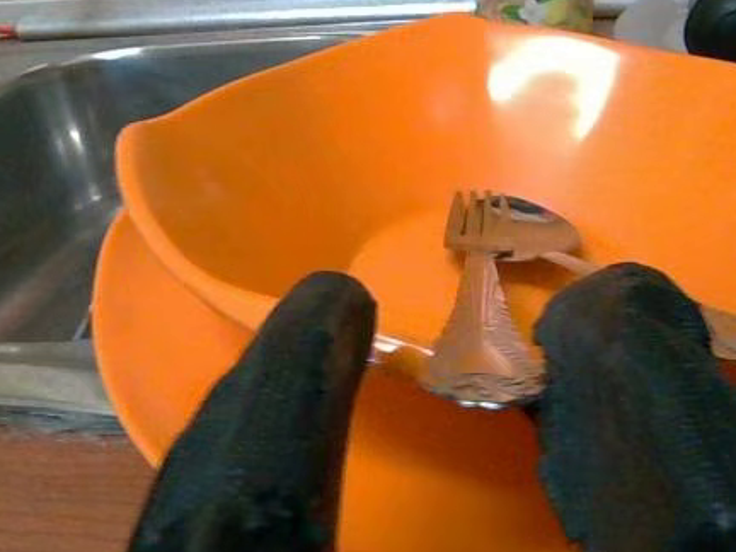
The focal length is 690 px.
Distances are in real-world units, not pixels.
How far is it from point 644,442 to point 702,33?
0.326 m

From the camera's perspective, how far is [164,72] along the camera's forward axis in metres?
0.572

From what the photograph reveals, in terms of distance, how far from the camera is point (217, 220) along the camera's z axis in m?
0.189

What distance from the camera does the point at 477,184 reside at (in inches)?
10.22

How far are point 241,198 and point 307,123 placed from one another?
50 mm

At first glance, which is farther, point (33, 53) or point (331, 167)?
point (33, 53)

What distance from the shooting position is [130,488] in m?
0.184

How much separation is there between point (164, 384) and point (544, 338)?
0.123 m

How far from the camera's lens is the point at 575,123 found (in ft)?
0.822

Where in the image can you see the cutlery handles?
(477, 339)

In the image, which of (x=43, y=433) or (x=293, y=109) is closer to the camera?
(x=43, y=433)

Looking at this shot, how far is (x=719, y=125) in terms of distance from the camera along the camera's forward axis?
0.212m

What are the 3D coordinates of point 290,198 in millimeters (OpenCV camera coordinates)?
(-25, -25, 226)

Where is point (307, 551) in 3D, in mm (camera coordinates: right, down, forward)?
(-5, 24, 62)

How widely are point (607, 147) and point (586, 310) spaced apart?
17.2 centimetres

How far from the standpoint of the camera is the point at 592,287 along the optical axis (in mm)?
93

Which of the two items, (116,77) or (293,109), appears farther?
(116,77)

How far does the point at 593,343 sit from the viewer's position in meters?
0.082
